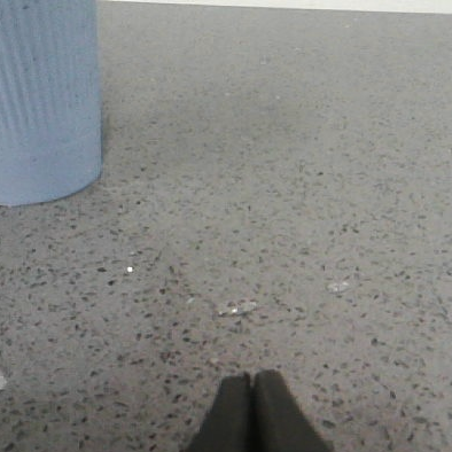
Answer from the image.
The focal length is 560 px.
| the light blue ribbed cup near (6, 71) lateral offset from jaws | Left by 9 cm |
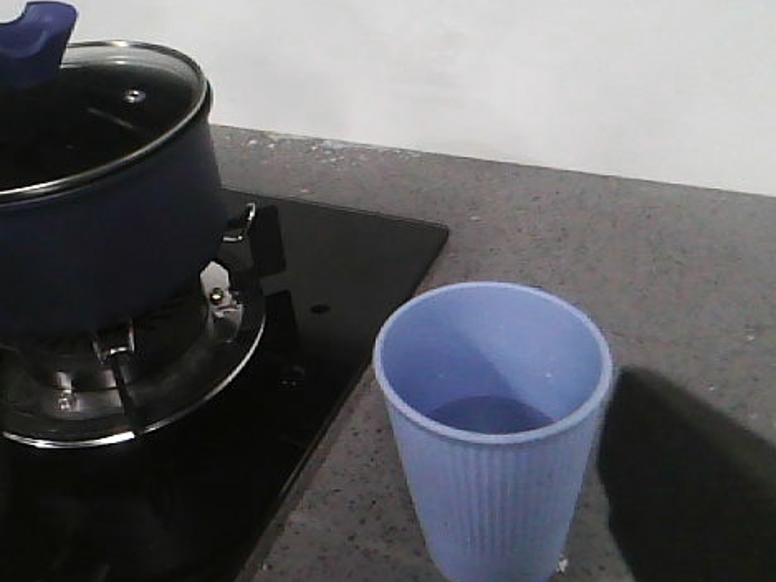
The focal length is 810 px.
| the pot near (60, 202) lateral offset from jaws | Left by 10 cm |
